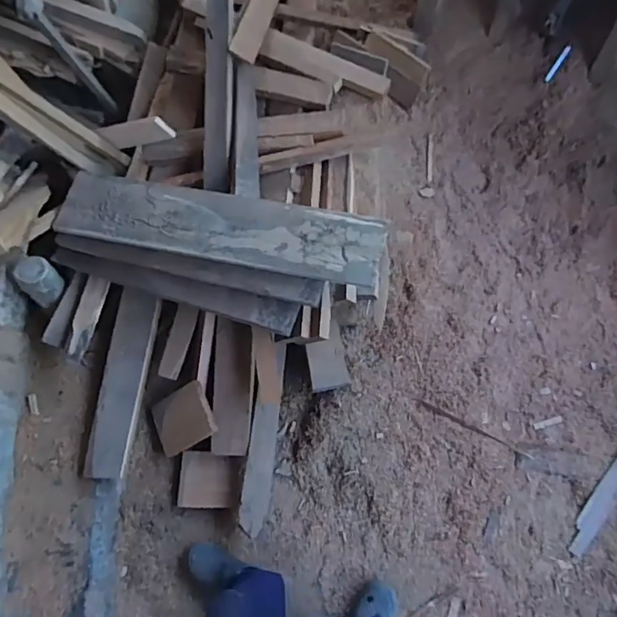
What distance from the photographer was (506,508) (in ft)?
4.25

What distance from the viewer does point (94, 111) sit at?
2.02 metres

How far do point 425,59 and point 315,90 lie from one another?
0.38 meters

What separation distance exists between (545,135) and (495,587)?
4.447 ft

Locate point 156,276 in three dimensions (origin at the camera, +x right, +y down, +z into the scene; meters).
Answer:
(-0.412, -0.080, 1.433)

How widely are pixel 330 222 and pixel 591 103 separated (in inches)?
37.10

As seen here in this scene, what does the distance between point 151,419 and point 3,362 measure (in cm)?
43.2

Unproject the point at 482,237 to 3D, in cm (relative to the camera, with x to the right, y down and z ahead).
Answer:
(54.8, -21.6, 156.0)

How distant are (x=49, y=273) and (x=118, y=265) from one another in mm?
222

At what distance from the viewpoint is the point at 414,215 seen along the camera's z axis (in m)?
1.56

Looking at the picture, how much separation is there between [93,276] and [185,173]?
0.41 meters

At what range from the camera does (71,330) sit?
147.9 cm

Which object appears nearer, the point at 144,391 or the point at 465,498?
the point at 465,498

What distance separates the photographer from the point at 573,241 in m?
1.57

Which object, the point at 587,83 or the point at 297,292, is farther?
the point at 587,83

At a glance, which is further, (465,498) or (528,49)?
(528,49)

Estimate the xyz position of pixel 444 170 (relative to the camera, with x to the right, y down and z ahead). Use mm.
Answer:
(451, -440, 1656)

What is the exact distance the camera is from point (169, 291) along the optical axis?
1433 mm

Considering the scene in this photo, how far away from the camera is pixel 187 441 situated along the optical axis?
1440 mm

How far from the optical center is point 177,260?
1.42 m

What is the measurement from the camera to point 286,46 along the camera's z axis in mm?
1674
